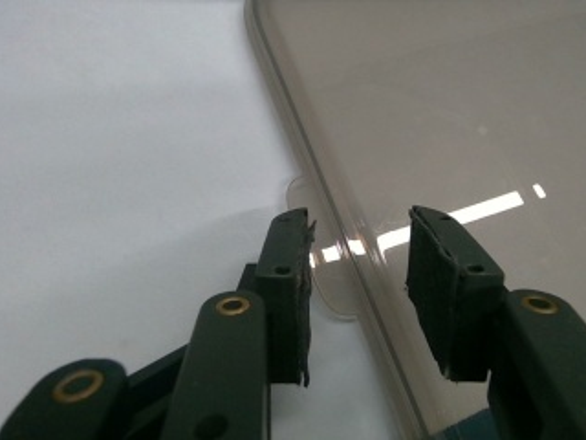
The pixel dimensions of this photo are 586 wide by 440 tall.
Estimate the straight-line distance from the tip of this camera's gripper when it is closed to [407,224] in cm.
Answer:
1.6

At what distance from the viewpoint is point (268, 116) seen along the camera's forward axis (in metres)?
0.123

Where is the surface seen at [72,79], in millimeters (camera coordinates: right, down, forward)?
(-68, -43, 126)

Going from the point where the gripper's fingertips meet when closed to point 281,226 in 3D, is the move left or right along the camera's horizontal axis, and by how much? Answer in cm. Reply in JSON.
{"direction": "left", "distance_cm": 2.0}

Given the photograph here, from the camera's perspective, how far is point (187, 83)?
0.133 metres

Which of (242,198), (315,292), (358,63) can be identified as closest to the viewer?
(315,292)

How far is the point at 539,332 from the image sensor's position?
0.059 metres

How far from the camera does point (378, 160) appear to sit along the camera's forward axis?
0.124m

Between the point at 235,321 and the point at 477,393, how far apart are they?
0.211 ft

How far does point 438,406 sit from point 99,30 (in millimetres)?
153

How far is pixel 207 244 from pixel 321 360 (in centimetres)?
4.5

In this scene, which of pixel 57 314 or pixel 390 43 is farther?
pixel 390 43

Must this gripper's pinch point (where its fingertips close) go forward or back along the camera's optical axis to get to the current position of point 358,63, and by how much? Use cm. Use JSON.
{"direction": "forward", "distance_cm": 3.7}

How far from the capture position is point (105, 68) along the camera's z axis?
130 millimetres

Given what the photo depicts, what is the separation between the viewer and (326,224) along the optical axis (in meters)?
0.105

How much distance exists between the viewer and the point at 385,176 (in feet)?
0.396

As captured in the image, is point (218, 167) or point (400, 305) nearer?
point (400, 305)

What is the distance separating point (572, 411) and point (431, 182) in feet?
0.291

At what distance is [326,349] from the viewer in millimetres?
95

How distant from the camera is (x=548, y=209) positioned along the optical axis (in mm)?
133

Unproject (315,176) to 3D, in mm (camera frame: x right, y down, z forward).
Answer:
(7, -12, 113)

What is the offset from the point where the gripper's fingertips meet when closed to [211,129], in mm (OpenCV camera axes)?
(-44, -35, 16)

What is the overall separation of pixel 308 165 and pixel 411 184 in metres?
0.033

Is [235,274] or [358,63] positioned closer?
[235,274]

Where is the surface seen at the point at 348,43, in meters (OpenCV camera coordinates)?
(0.022, -0.070, 0.155)

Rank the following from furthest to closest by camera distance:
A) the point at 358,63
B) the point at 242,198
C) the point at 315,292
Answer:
the point at 358,63, the point at 242,198, the point at 315,292

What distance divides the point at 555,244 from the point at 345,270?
3.03 inches
